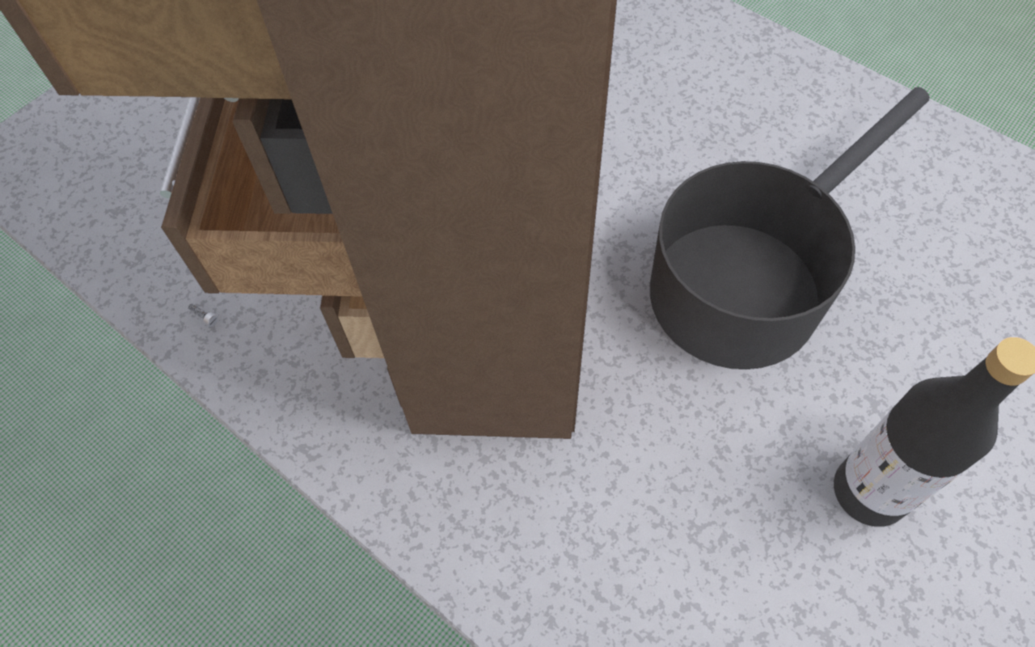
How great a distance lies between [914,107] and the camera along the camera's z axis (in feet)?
3.02

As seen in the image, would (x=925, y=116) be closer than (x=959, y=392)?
No

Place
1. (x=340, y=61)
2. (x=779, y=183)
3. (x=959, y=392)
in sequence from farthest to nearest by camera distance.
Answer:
(x=779, y=183) → (x=959, y=392) → (x=340, y=61)

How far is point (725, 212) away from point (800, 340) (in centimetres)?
18.7

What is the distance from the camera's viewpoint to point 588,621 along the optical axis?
2.625 ft

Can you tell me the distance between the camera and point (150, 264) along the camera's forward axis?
1.01m

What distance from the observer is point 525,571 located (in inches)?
32.44

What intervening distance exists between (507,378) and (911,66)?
1.86 m

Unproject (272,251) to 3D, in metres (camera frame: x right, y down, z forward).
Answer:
(-0.187, -0.055, 0.643)

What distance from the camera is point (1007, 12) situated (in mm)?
2241

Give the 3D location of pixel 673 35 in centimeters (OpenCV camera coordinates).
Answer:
(21.7, -40.3, 117.7)

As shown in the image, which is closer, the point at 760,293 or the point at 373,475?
the point at 373,475

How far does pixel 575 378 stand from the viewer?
0.76m

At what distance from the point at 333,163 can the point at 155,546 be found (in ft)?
4.38

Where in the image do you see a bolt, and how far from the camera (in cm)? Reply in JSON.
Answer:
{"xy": [207, 317], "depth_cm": 95.5}

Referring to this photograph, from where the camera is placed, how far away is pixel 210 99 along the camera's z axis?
26.67 inches

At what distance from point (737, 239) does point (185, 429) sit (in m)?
1.22

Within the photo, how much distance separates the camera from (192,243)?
63.9 cm
